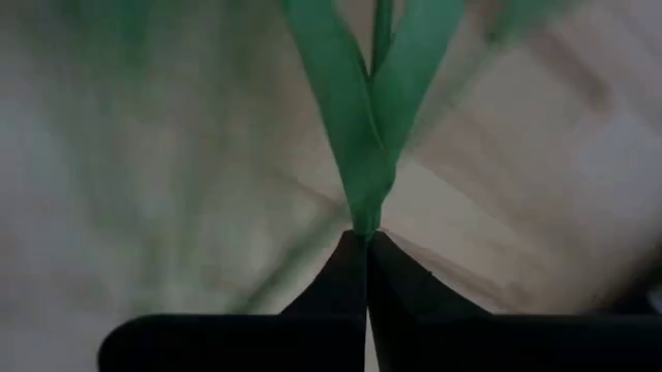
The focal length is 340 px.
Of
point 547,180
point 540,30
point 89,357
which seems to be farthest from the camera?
point 89,357

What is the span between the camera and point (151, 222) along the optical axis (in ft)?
0.667

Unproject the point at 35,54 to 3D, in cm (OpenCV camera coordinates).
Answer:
(-15.0, -6.7, 16.6)

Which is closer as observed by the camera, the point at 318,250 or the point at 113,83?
the point at 113,83

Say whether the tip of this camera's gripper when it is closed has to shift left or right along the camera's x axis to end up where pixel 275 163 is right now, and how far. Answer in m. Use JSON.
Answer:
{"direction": "left", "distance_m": 0.044}

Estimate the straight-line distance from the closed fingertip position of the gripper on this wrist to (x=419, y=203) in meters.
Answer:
0.105

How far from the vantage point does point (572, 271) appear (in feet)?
0.750

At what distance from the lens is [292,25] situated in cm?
16.5

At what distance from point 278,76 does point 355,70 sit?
41mm

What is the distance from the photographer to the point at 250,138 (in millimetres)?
186

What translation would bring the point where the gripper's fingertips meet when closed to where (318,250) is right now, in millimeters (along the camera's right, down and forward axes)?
(-21, 22, 106)

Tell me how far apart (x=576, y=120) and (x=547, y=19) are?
0.059m

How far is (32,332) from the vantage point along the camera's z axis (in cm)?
23.2

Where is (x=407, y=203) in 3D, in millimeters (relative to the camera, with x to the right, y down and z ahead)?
(44, 9, 205)

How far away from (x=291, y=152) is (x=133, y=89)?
8.8 centimetres

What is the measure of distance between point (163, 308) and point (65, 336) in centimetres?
7.7

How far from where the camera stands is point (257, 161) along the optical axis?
0.627 feet

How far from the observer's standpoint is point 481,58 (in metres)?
0.174

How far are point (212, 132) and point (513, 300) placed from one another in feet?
0.755

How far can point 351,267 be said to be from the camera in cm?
7.7

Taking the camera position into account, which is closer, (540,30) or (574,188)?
(540,30)

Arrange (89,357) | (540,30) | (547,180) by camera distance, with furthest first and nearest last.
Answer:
1. (89,357)
2. (547,180)
3. (540,30)

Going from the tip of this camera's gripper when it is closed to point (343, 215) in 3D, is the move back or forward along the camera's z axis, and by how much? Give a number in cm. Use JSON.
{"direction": "forward", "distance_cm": 9.7}

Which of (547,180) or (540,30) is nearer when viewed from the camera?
(540,30)

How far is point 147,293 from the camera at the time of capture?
0.223 m

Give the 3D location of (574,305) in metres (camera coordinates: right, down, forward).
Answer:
(0.175, 0.086, 0.241)

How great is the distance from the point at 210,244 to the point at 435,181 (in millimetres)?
144
